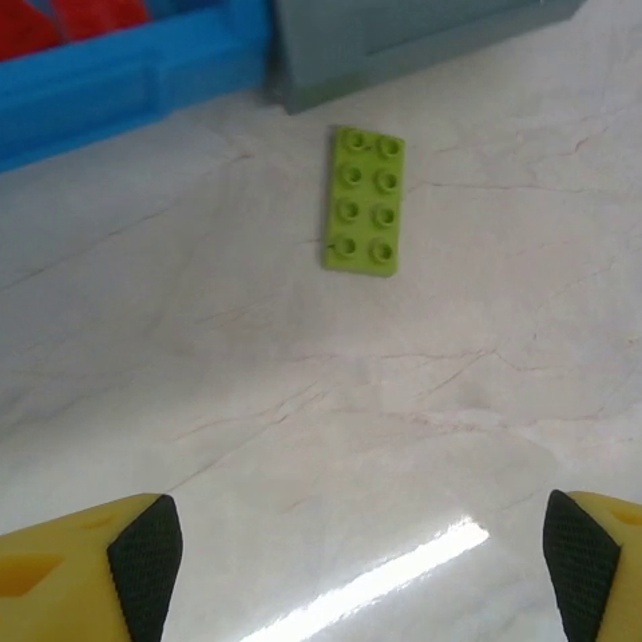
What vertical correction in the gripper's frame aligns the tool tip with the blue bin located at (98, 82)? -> 2.7in up
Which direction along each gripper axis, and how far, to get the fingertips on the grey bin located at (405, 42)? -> 0.7in right, 3.2in up and 6.4in forward
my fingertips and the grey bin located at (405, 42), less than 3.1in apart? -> no
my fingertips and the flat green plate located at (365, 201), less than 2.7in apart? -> no
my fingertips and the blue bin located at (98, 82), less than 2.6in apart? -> no
